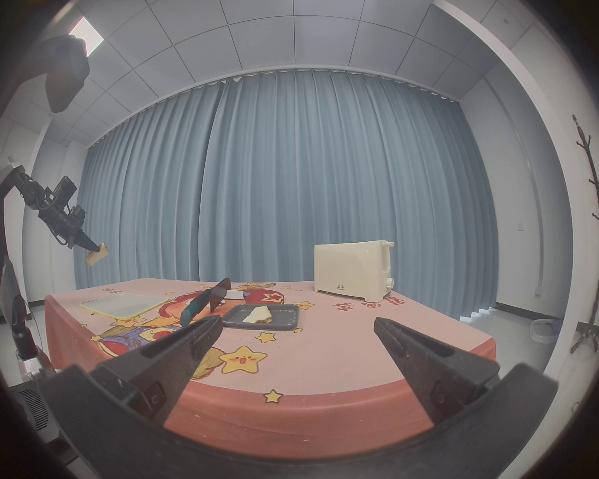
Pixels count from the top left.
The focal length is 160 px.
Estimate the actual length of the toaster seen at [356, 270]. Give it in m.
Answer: 0.230 m
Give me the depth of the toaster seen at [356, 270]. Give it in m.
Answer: 0.419 m
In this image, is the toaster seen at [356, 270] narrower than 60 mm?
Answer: nope
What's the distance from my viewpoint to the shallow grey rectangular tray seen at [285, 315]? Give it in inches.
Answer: 13.6 in
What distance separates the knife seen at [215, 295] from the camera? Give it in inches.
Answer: 14.3 in
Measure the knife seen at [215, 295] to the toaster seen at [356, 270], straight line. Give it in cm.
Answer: 36.8 cm
